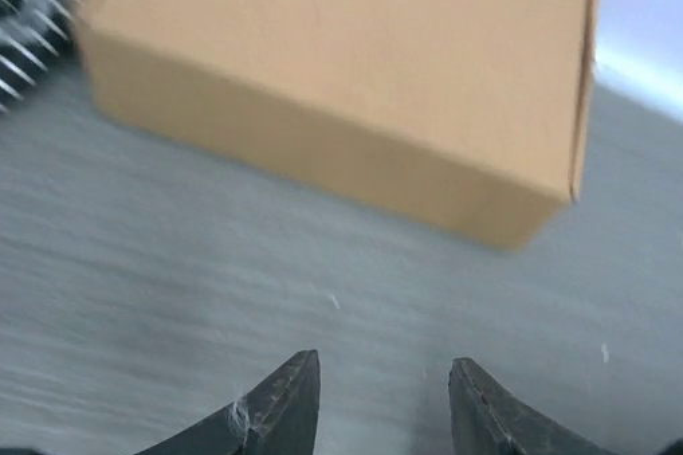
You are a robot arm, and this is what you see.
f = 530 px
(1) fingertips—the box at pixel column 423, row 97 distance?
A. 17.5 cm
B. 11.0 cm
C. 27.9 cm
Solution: A
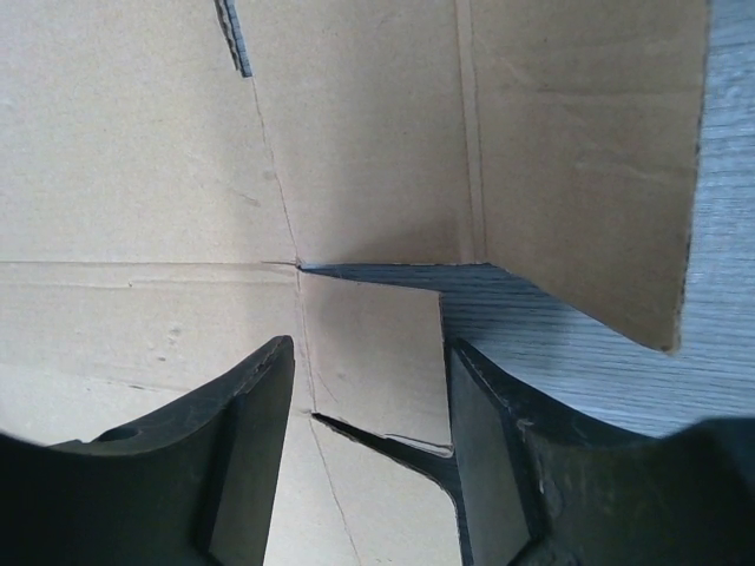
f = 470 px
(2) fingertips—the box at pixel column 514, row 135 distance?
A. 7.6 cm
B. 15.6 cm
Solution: A
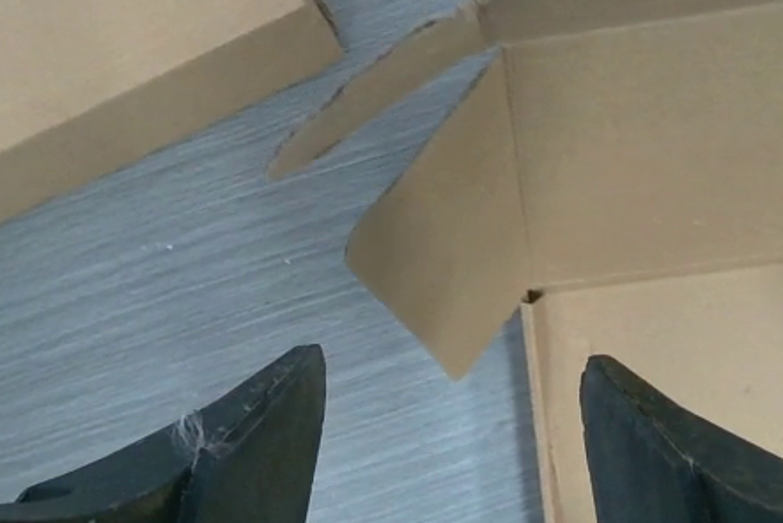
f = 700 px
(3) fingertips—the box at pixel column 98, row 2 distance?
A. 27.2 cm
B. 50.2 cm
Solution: A
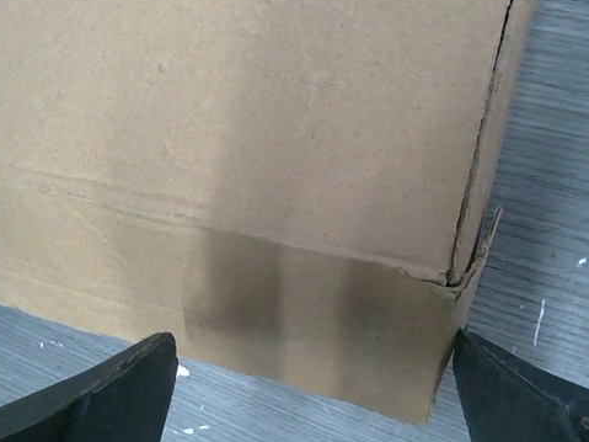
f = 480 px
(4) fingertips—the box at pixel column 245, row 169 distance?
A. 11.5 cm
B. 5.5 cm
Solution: B
